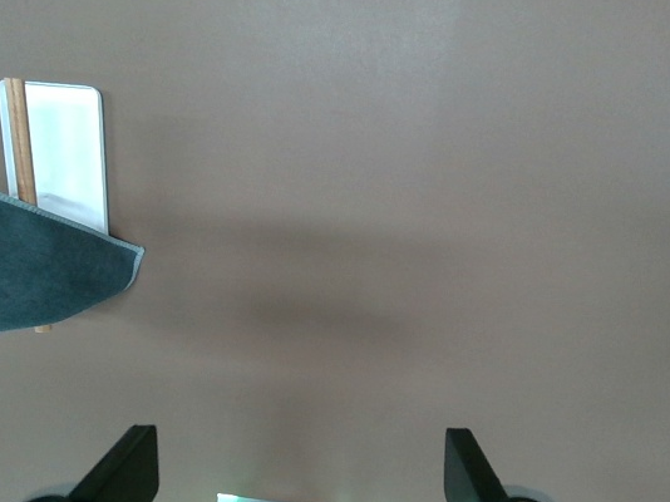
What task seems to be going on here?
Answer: It may be a cloth-handling task, such as picking up a cloth or hanging it on a wooden rod, though the photo doesn't make this certain.
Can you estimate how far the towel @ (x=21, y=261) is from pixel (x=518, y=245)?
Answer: 20.0 inches.
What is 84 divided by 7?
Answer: It's 12.
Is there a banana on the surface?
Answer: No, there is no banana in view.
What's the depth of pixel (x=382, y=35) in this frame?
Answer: 19.4 inches.
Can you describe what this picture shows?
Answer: A plain brownish-grey surface fills most of the view, with a dark teal cloth, a wooden rod and a white rounded-corner object at the left edge, two black gripper fingers at the bottom, and a sliver of something pale and green between them.
